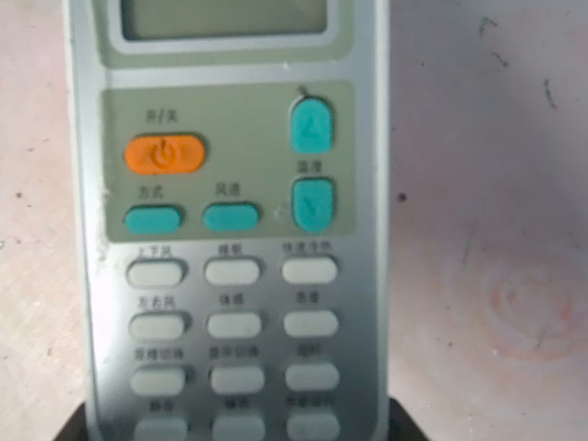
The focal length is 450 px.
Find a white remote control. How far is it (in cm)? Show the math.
Location: (228, 17)
Edge pixels: (76, 182), (387, 180)
Size in pixels = sqrt((387 - 76)^2 + (182 - 180)^2) = 311 px
Physical size: about 5.3 cm
Distance = focal length * physical size / size in pixels = 450 * 5.3 / 311 = 7.7 cm
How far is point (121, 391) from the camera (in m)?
0.079
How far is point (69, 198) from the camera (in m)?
0.174
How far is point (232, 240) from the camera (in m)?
0.077
